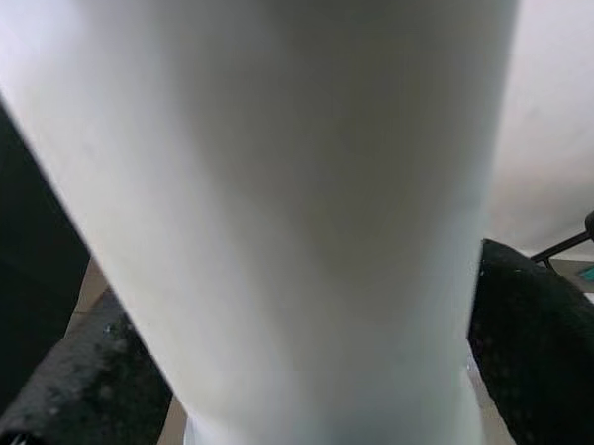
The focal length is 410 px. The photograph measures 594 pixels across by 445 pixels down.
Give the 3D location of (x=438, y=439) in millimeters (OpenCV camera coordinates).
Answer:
(23, 36, 66)

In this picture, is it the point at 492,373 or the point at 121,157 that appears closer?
the point at 121,157

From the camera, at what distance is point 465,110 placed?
55 mm

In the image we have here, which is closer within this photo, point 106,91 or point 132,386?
point 106,91

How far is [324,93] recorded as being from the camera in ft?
0.143

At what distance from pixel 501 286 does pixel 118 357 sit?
0.065m

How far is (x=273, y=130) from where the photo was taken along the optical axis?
4.4 centimetres

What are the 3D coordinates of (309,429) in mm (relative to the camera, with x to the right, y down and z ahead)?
(2, 30, 57)

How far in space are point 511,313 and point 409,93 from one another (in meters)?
0.045

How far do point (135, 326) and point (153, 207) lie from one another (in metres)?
0.024

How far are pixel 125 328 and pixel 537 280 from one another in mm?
69

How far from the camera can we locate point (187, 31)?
0.131 ft

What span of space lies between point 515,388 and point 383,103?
5.4cm

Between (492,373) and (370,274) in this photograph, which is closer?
(370,274)

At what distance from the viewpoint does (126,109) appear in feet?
0.143

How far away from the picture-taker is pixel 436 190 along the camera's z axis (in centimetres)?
5.4

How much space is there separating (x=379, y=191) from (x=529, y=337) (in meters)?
0.040

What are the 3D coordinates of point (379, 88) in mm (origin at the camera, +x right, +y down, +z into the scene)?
(9, -15, 45)

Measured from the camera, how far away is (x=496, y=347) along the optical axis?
0.072 metres

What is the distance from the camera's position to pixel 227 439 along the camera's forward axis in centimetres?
6.1

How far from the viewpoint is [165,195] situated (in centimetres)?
4.7
